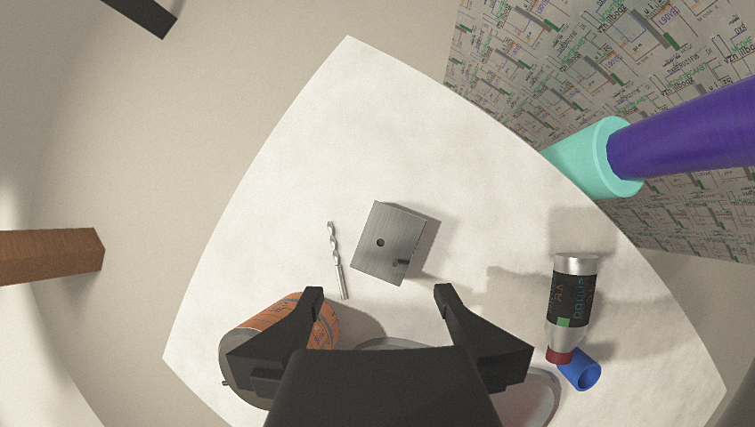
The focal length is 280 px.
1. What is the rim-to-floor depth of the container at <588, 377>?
approximately 44 millimeters
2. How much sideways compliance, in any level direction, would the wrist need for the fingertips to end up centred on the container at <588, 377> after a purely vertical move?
approximately 238 millimeters
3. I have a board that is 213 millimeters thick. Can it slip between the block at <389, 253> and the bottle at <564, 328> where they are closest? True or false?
false
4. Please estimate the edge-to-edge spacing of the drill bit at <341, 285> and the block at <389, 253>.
approximately 16 millimeters
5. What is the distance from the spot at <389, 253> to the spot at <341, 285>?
approximately 65 millimeters
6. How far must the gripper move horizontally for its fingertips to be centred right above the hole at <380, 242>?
approximately 22 millimeters
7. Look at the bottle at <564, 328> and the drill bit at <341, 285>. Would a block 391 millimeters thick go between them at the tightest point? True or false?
false
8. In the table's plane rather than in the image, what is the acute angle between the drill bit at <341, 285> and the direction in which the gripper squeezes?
approximately 81°
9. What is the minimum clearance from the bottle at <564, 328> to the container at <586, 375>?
approximately 6 millimeters
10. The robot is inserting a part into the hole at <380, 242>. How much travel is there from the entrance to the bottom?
approximately 13 millimeters
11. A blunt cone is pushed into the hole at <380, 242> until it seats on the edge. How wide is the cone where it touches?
approximately 7 millimeters
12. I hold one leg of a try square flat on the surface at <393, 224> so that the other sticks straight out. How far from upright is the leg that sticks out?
approximately 0°
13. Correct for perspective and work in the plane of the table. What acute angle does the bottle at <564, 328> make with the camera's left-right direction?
approximately 88°
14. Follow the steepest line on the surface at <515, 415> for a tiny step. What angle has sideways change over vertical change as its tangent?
approximately 90°
